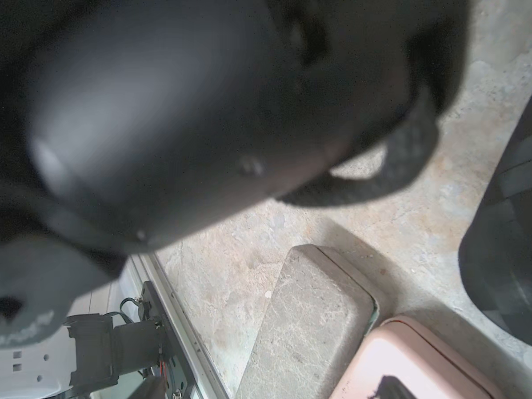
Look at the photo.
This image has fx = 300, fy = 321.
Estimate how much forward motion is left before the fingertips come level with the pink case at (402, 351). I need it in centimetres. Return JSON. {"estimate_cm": 4.3}
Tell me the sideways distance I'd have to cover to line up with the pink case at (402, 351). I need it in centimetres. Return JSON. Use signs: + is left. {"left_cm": -6.5}
